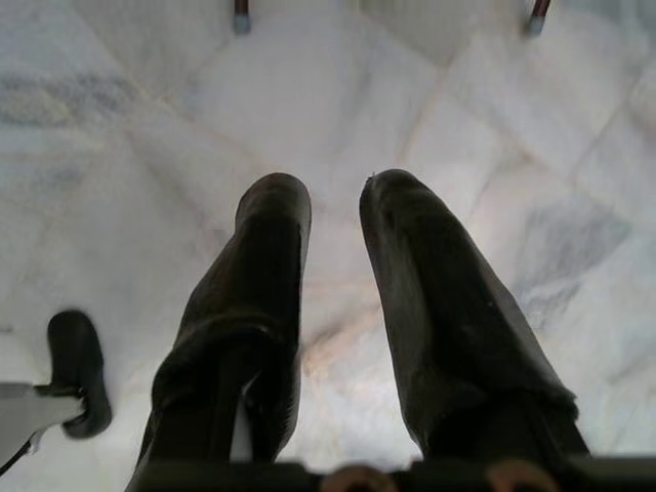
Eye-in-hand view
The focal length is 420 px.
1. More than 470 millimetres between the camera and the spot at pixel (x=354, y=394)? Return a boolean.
true
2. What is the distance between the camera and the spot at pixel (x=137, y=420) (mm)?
It's 628 millimetres away.
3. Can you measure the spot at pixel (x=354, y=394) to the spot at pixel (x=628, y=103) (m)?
It's about 0.646 metres.
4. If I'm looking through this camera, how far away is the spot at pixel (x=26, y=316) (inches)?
24.3 inches or so.
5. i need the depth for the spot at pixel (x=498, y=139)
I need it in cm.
65.4 centimetres.
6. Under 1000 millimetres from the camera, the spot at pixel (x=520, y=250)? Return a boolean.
true
